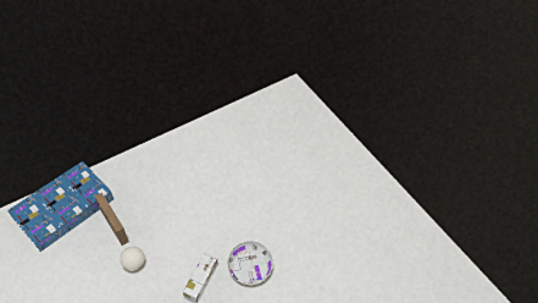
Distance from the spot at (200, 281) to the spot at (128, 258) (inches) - 5 inches
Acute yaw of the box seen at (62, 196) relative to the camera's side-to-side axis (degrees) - 46°
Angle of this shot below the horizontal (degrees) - 54°
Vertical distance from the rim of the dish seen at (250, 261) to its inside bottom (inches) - 1 inch
